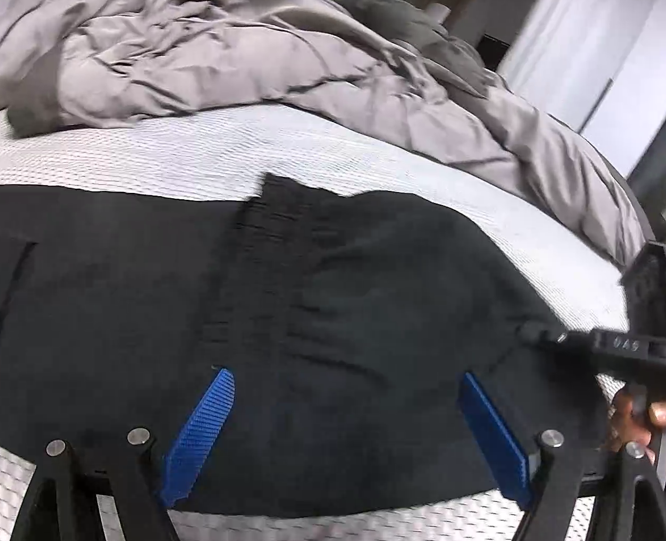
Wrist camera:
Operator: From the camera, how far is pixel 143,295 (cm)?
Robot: 17.9 cm
